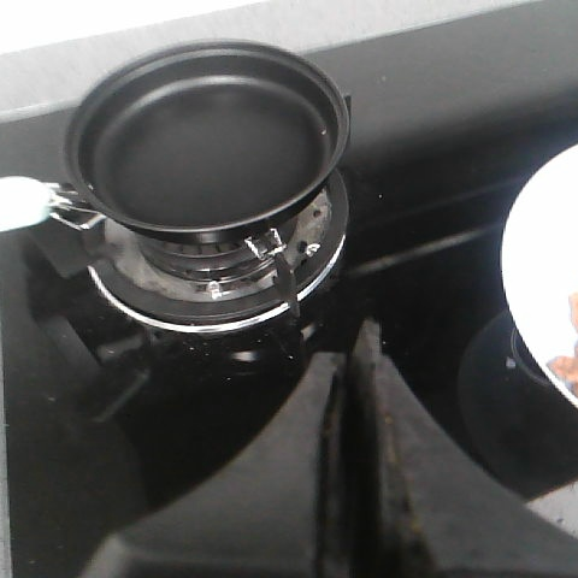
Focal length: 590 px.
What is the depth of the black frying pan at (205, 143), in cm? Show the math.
True size ≈ 16.4 cm
Opposite edges: (68, 155), (348, 130)
Size in the image = √((348 − 68)² + (155 − 130)²) = 281 px
Distance from the camera = focal length × true size / size in the image = 590 × 16.4 / 281 = 34.4 cm
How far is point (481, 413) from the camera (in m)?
0.339
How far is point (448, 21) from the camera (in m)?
0.583
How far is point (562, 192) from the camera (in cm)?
33.6
